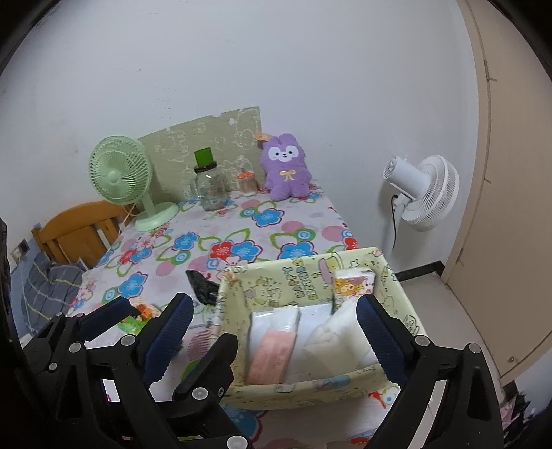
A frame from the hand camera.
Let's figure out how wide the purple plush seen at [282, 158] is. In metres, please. It measures about 0.122 metres.
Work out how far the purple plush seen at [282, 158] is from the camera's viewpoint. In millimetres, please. I'd say 596 millimetres.
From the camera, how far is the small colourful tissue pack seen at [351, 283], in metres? Its depth is about 0.234 metres.
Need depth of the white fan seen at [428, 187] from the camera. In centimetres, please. The camera is 55.7 centimetres from the white fan seen at [428, 187].
